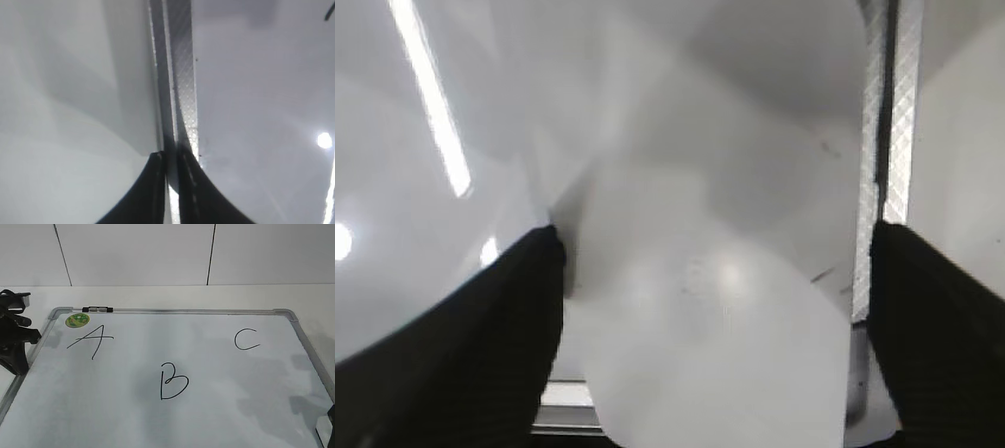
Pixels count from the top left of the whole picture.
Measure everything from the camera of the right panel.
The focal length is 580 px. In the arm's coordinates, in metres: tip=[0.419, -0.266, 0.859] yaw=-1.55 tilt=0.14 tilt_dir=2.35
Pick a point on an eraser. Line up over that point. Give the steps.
Eraser: pixel (702, 197)
Going straight down, the gripper lands at: (712, 262)
Gap right in the picture ≈ -0.002 m
Gap up in the picture ≈ 0.018 m
Picture right, in the arm's axes = (cos(yaw), sin(yaw)) = (cos(-1.55), sin(-1.55)) = (0.021, -1.000)
Picture up, in the arm's axes = (-sin(yaw), cos(yaw)) = (1.000, 0.021)
Move = gap right * picture right + gap up * picture up = -0.002 * (0.021, -1.000) + 0.018 * (1.000, 0.021) = (0.018, 0.002) m
Goal = tip + move = (0.419, -0.266) + (0.018, 0.002) = (0.437, -0.264) m
Length of the move = sqrt(0.018^2 + 0.002^2) = 0.018 m
Lined up to begin with (within 0.02 m)? 0.018 < 0.02, so yes
